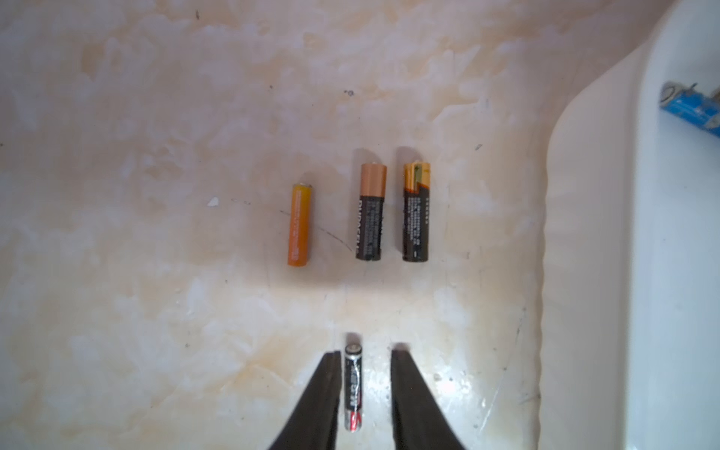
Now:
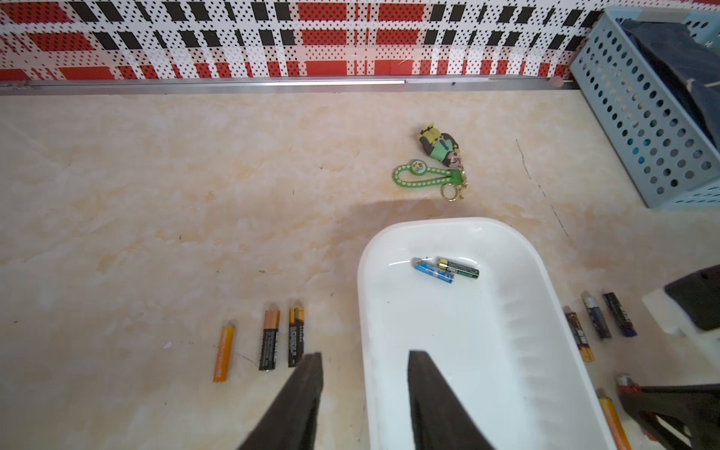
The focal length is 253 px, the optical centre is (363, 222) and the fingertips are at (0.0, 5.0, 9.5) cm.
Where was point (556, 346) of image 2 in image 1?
out of view
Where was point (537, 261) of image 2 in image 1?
out of view
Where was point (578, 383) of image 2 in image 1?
out of view
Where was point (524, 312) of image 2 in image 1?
out of view
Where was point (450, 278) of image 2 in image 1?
out of view
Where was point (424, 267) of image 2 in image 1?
[685, 103]
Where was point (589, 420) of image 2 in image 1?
out of view
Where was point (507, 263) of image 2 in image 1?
out of view
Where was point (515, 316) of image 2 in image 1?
out of view
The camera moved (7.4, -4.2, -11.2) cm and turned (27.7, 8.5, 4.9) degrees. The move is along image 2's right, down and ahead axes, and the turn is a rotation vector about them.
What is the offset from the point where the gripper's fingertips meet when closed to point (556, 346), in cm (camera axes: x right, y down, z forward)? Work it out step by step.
In image 1: out of view, so can't triangulate
Depth by eye: about 20.8 cm
Right of the camera: about 16.0 cm
Down from the camera: about 9.6 cm
From the fingertips = (right, down, depth) - fingertips = (16.0, 9.6, 20.8) - (0.0, 5.0, 9.5) = (16.0, 4.6, 11.3) cm
Between the fingers? no
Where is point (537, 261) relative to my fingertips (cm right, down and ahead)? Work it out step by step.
In image 1: out of view, so can't triangulate
Depth by eye: about 22.3 cm
Right of the camera: about 15.4 cm
Down from the camera: about 3.3 cm
From the fingertips = (right, down, depth) - fingertips = (15.4, 3.3, 22.3) - (0.0, 5.0, 9.5) = (15.4, -1.7, 12.8) cm
Between the fingers? no
